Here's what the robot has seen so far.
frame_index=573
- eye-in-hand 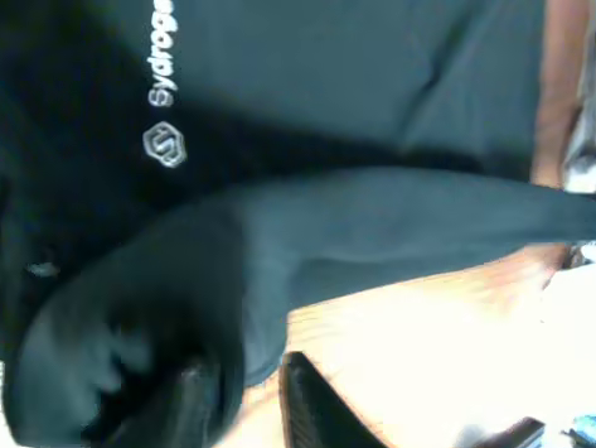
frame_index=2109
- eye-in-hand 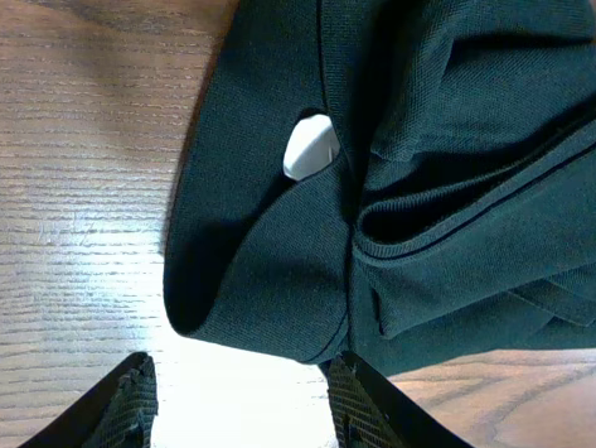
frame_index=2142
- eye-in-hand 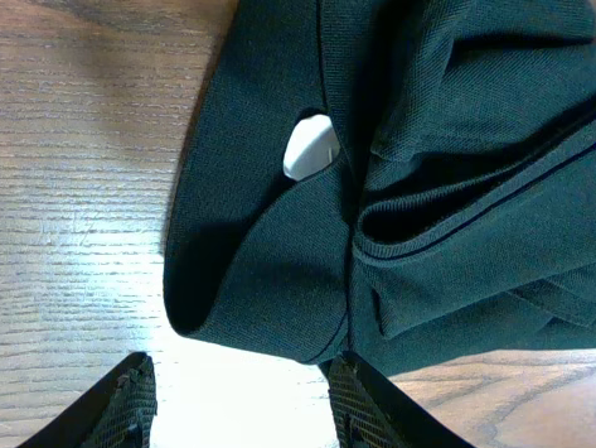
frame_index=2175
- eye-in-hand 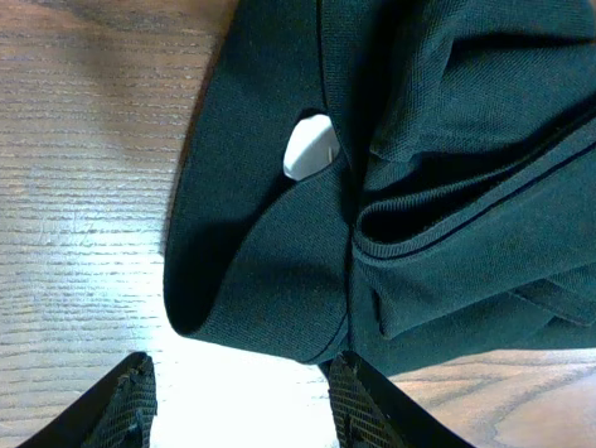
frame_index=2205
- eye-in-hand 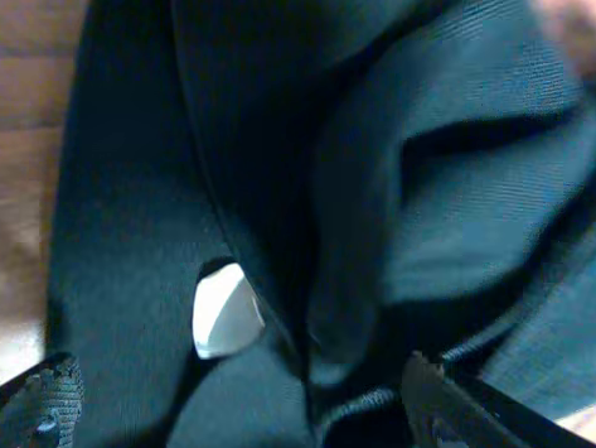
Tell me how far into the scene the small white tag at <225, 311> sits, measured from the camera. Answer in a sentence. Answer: By my estimate, the small white tag at <225, 311> is 117 mm from the camera.
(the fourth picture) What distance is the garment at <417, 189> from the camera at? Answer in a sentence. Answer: The camera depth at the garment at <417, 189> is 152 mm.
